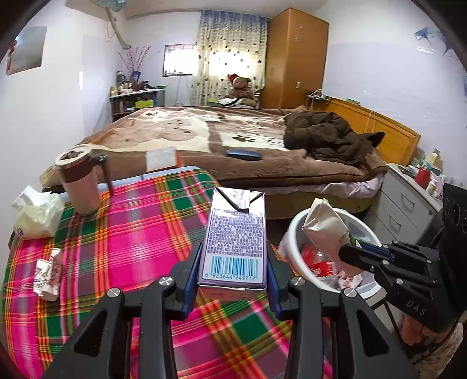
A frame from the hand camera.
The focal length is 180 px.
Estimate the offset from the camera to the brown mug in cm, expressed along x forward, y left, z up.
Answer: (25.3, 28.7, 3.6)
